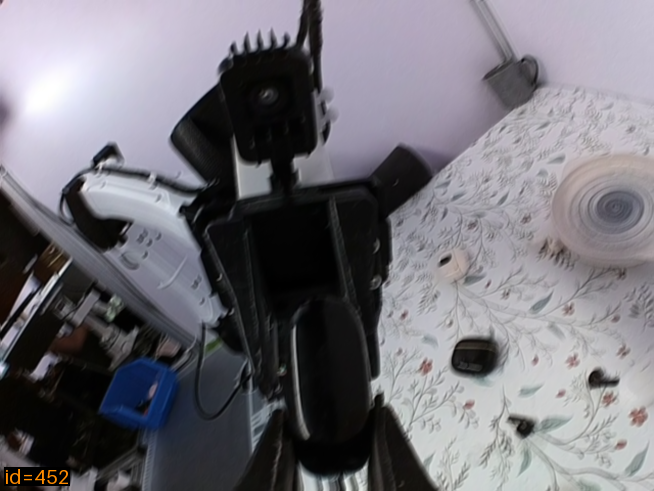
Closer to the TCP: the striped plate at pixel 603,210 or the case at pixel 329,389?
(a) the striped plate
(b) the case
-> (b) the case
